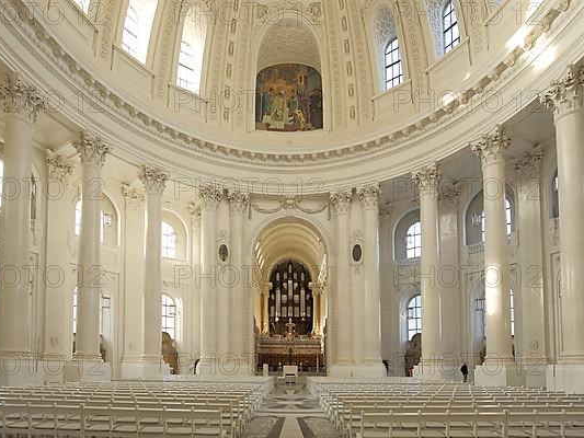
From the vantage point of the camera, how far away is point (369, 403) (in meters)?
13.1

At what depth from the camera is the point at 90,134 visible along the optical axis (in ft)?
92.3

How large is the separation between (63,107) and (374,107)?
671 inches

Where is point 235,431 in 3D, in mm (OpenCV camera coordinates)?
(-1057, 3952, 13627)

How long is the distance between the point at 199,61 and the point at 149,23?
410cm

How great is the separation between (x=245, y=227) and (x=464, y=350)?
12.6 m

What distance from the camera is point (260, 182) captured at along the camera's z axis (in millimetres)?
38480

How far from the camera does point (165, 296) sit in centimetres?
3941

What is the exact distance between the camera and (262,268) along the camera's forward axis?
61346 mm

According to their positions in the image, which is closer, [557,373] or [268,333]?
[557,373]

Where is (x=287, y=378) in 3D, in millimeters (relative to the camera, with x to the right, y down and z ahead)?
(-245, 8858, 40876)

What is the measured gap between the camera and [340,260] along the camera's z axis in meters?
37.7

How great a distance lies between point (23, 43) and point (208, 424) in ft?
50.8

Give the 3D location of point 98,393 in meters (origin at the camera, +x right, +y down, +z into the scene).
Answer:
(-3.98, 3.59, 15.05)

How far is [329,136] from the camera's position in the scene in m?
39.2

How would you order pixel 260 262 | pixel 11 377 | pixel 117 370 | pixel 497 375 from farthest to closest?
pixel 260 262
pixel 117 370
pixel 497 375
pixel 11 377

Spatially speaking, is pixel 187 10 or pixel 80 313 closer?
pixel 80 313

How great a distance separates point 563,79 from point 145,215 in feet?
68.4

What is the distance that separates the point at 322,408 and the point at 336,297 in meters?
15.0

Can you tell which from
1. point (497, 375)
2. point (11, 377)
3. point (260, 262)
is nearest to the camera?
point (11, 377)

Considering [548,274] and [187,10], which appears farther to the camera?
[187,10]

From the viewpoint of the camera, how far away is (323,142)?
39122 millimetres

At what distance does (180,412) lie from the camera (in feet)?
34.9
